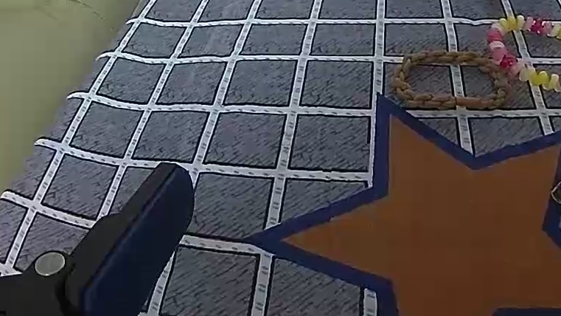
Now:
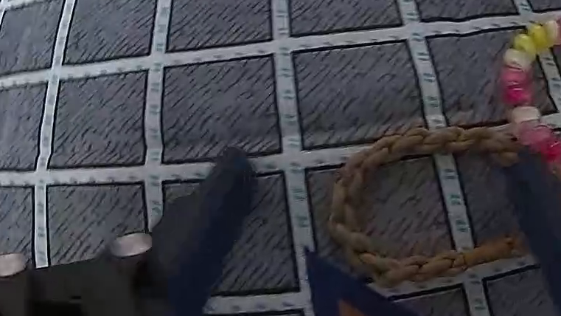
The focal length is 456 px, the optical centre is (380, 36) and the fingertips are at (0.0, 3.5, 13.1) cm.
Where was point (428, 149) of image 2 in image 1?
[446, 61]
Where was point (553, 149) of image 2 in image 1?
[510, 61]
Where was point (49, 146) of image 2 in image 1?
[241, 47]
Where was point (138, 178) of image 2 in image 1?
[295, 58]
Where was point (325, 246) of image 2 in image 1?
[388, 92]
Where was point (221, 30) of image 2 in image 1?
[349, 13]
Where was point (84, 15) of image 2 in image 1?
[269, 1]
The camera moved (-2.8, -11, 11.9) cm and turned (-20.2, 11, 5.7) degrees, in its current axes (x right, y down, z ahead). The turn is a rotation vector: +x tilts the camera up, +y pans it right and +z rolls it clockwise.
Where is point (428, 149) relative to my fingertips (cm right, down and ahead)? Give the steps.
Match in image 1: (446, 61)
Lens distortion: small
With the camera's turn undone = (446, 61) rotated by (20.2, -11, -5.7) degrees = (352, -106)
Shift in y = -106 − 149 = -255 px
Pixels from centre = -106 − 36 = -142 px
Depth = (focal length × move down − pixels from centre × move ahead) ÷ shift = (456 × (-11) − (-142) × 11.9) ÷ (-255) = (-5016 − (-1689.8)) ÷ (-255) = -3326.2 ÷ (-255) = 13.0 cm
Right of the camera = (x − centre x) × depth ÷ focal length = (428 − 380) × 13.0 ÷ 456 = 1.4 cm
Down from the camera = (y − centre y) × depth ÷ focal length = (149 − 36) × 13.0 ÷ 456 = 3.2 cm
From the fingertips = (right, down, depth) − fingertips = (1.4, 3.2, 13.0) − (0.0, 3.5, 13.1) = (1.4, -0.3, -0.1) cm
Between the fingers? yes
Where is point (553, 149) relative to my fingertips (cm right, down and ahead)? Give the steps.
Match in image 1: (510, 61)
Lens distortion: large, but it mostly cancels out here
With the camera's turn undone = (510, 61) rotated by (20.2, -11, -5.7) degrees = (416, -111)
Shift in y = -111 − 149 = -260 px
Pixels from centre = -111 − 36 = -147 px
Depth = (focal length × move down − pixels from centre × move ahead) ÷ shift = (456 × (-11) − (-147) × 11.9) ÷ (-260) = (-5016 − (-1749.3)) ÷ (-260) = -3266.7 ÷ (-260) = 12.6 cm
Right of the camera ≈ 5.1 cm
Down from the camera ≈ 3.4 cm
From the fingertips = (right, down, depth) − fingertips = (5.1, 3.4, 12.6) − (0.0, 3.5, 13.1) = (5.1, -0.1, -0.5) cm
Between the fingers? no
